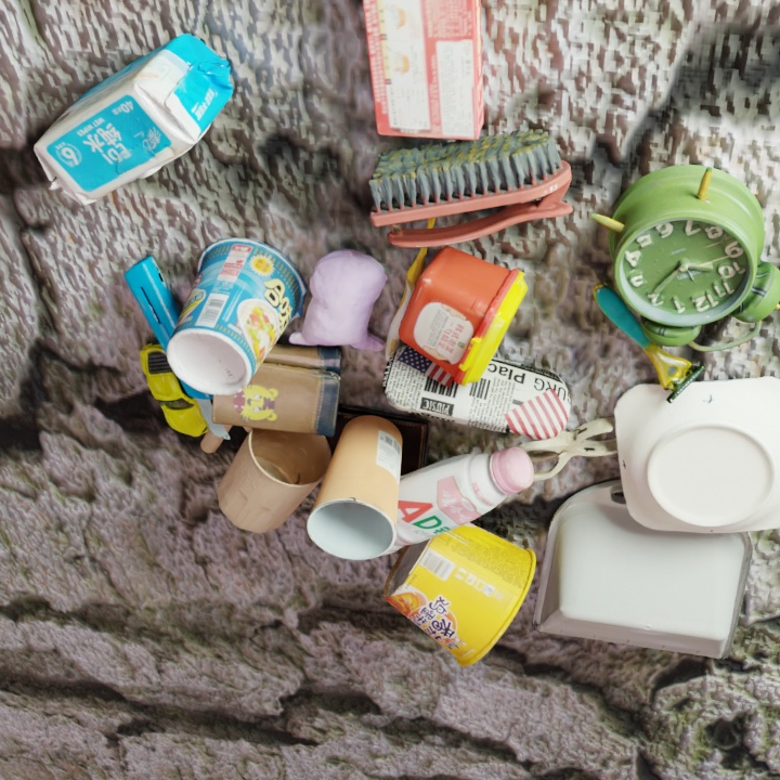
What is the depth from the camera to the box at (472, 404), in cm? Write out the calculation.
Opposite edges: (384, 372), (570, 410)
True size across the line of sight ~ 16.4 cm
Size in pixels = sqrt((570 - 384)**2 + (410 - 372)**2) = 190 px
Focal length ~ 990 px
Depth = focal length * true size / size in pixels = 990 * 16.4 / 190 = 85.5 cm
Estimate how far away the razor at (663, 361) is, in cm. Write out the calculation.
Opposite edges: (595, 287), (699, 375)
True size across the line of sight ~ 11.2 cm
Size in pixels = sqrt((699 - 595)**2 + (375 - 287)**2) = 136 px
Depth = focal length * true size / size in pixels = 990 * 11.2 / 136 = 81.5 cm
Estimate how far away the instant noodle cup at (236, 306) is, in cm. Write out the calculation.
Opposite edges: (267, 243), (210, 395)
True size across the line of sight ~ 13.5 cm
Size in pixels = sqrt((267 - 210)**2 + (395 - 243)**2) = 162 px
Depth = focal length * true size / size in pixels = 990 * 13.5 / 162 = 82.5 cm
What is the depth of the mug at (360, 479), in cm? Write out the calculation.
Opposite edges: (390, 422), (338, 558)
True size across the line of sight ~ 13.3 cm
Size in pixels = sqrt((390 - 338)**2 + (558 - 422)**2) = 146 px
Depth = focal length * true size / size in pixels = 990 * 13.3 / 146 = 90.2 cm
